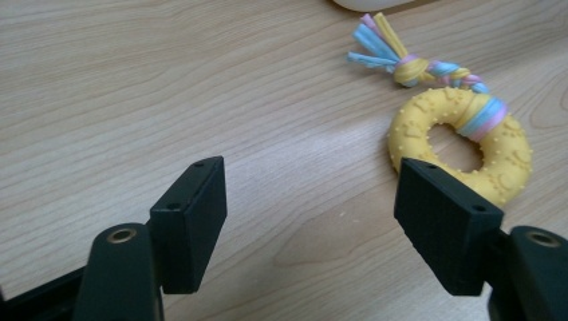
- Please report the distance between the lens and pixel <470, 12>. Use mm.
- Pixel <470, 12> lies at roughly 223 mm from the camera.
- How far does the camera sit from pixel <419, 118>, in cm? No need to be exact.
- The z-distance from the camera to pixel <419, 118> is 15 cm.
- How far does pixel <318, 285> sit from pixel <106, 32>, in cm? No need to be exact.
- Taking depth into account, pixel <106, 32> and pixel <318, 285> are 20 cm apart.
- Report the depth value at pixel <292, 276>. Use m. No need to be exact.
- Pixel <292, 276> has a depth from the camera of 0.13 m.
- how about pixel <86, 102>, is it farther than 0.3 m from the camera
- Nope
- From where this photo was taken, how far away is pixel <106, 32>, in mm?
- From where the picture was taken, pixel <106, 32> is about 189 mm away.
